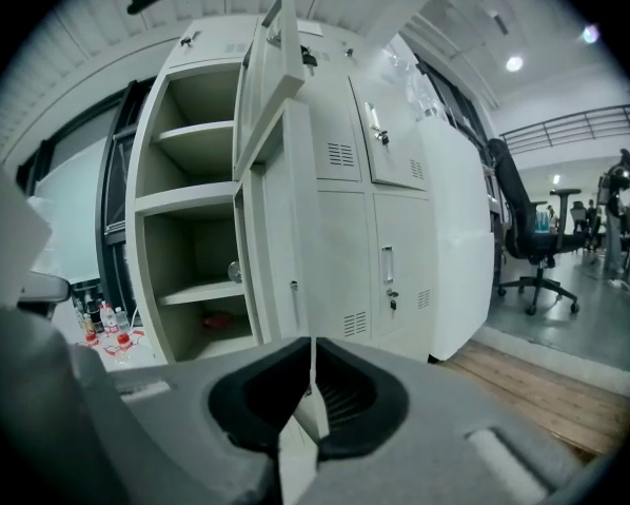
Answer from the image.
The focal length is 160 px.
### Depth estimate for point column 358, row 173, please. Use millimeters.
About 394 mm.

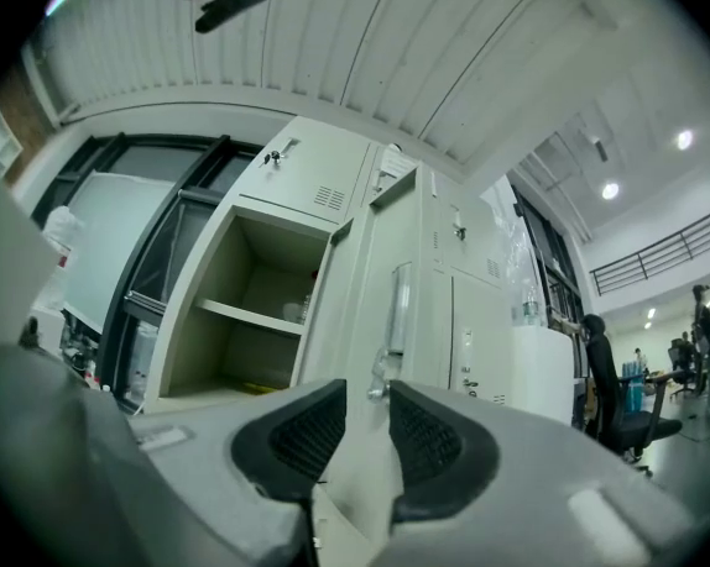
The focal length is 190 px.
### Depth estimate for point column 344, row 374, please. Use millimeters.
About 212 mm.

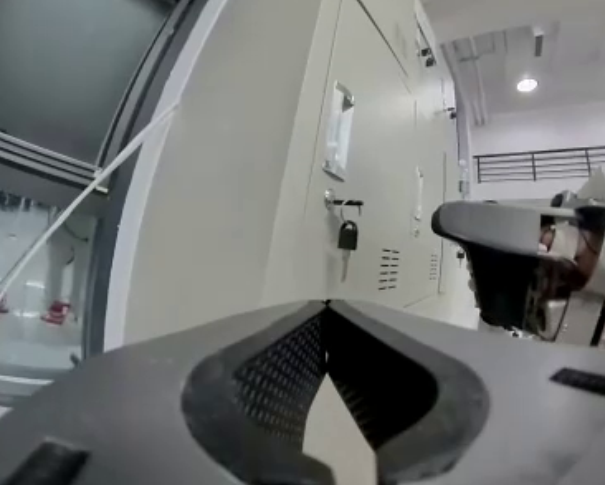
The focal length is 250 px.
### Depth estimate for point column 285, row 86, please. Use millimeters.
About 218 mm.

